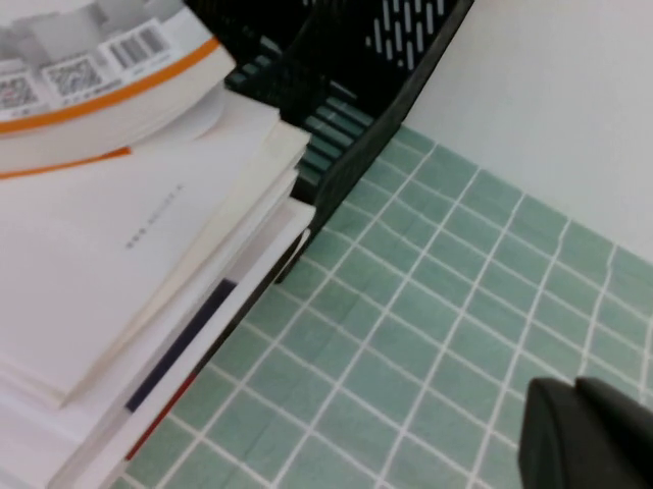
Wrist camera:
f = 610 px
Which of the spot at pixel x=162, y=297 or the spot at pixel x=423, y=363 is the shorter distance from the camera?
spot at pixel x=162, y=297
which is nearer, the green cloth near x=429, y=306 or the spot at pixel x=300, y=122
green cloth near x=429, y=306
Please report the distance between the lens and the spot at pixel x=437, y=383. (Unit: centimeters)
39.8
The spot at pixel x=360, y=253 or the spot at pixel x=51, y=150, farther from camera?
spot at pixel x=360, y=253
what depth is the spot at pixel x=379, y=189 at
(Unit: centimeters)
50.4
